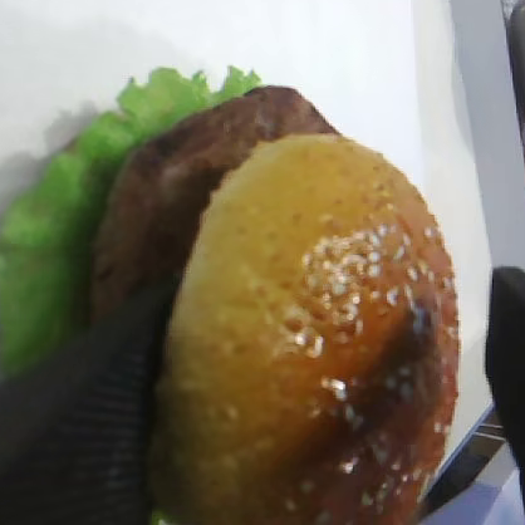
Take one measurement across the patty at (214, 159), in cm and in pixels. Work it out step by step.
Physical size ≈ 6.3 cm
Opposite edges: (93, 269), (294, 89)
Apparent size = √((294 - 93)² + (269 - 89)²) = 270 px
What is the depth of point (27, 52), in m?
0.145
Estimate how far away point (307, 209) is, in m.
0.102
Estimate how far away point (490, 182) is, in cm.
34.1
